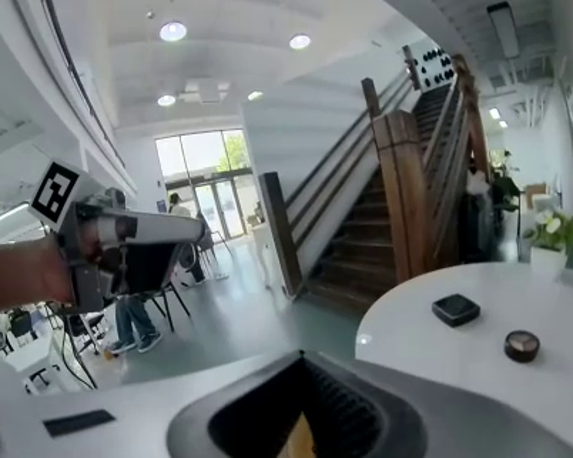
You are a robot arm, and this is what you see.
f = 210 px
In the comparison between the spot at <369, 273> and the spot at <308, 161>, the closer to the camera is the spot at <369, 273>.
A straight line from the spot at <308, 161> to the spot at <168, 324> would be 2.5m long.
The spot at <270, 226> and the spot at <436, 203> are 1.5m apart.
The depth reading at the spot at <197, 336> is 2.0m.
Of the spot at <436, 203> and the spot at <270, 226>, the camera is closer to the spot at <436, 203>.
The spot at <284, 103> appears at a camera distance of 2.3m.
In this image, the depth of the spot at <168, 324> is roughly 2.3m.
